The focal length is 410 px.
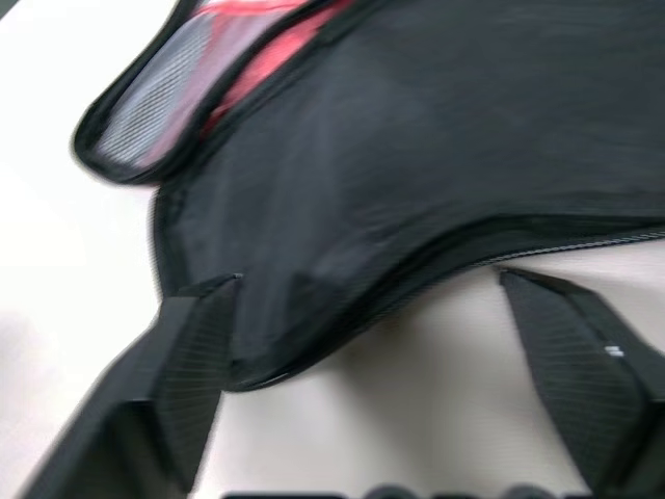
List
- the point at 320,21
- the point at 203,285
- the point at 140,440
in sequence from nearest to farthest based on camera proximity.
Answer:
the point at 140,440, the point at 203,285, the point at 320,21

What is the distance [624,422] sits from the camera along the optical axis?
6.3 cm

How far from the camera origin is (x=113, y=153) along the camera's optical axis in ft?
0.649

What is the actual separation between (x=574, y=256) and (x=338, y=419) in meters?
0.073

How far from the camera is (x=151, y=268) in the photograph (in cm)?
16.4

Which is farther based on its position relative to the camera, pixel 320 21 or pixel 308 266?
pixel 320 21

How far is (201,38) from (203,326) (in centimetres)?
18.5

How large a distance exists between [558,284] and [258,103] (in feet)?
0.434

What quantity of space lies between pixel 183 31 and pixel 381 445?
0.748 ft

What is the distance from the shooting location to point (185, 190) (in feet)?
0.556

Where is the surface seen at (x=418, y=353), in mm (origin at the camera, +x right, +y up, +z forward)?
(24, -27, 107)

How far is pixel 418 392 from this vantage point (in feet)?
0.340

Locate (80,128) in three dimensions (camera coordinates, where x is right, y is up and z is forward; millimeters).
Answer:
(-128, 63, 210)

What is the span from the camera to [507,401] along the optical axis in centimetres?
9.6

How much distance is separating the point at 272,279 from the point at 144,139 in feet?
0.387

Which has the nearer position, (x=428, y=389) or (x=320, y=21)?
(x=428, y=389)

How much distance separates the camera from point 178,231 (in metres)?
0.161

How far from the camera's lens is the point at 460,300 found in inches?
4.24

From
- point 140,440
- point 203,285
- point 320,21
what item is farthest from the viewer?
point 320,21

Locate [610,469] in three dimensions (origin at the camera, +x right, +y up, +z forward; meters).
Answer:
(0.046, -0.036, 0.066)

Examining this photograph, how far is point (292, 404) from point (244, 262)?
4.9 cm

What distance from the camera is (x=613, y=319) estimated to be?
7.1cm

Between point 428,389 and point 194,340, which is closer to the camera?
point 194,340
